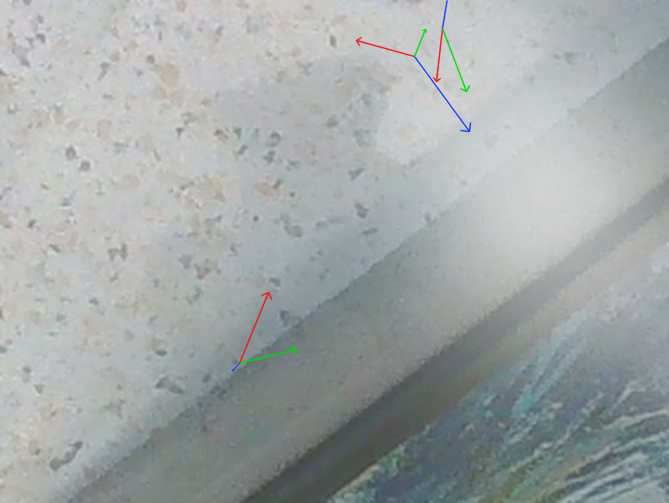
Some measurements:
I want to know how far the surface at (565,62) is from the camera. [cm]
16.9 cm
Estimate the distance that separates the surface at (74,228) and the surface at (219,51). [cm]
4.1 cm
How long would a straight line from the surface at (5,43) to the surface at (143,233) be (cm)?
4.0 cm
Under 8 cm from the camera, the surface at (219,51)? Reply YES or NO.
NO
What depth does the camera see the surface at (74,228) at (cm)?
16.9 cm
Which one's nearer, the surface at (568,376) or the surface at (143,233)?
the surface at (568,376)
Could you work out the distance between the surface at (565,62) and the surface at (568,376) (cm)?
8.9 cm
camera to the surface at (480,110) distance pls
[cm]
16.9 cm
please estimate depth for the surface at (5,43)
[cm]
16.5 cm
